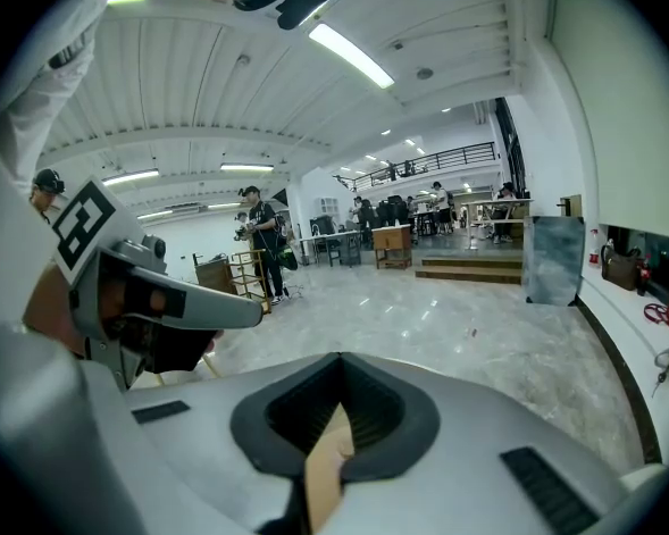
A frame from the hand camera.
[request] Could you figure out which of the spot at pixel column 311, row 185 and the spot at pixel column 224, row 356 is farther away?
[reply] spot at pixel column 311, row 185
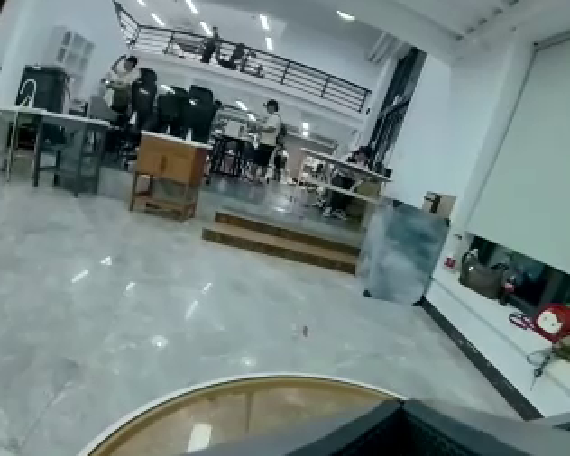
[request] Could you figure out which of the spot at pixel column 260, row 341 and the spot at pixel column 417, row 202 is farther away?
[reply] spot at pixel column 417, row 202
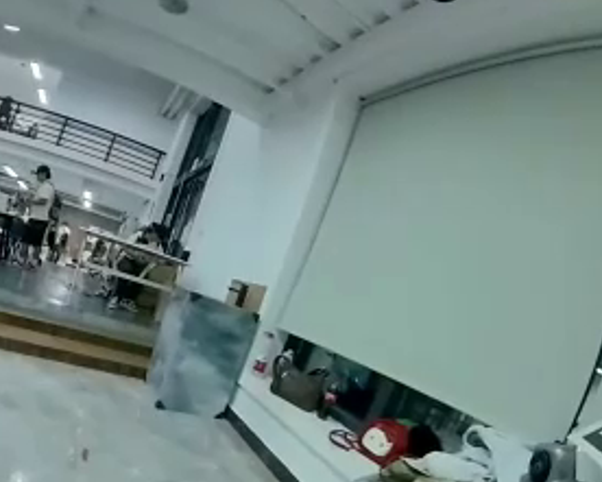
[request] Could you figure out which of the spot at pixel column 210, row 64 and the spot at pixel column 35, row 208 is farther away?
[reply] spot at pixel column 35, row 208
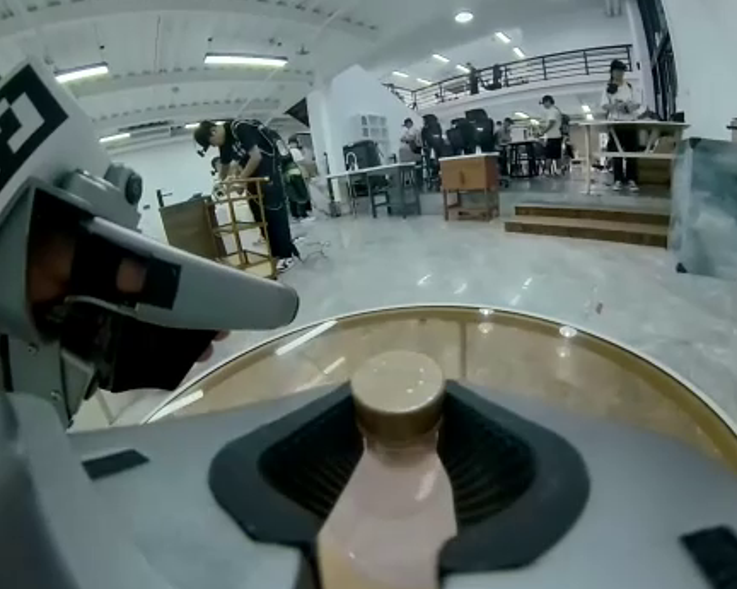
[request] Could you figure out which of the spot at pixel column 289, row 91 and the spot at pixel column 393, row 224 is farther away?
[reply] spot at pixel column 289, row 91
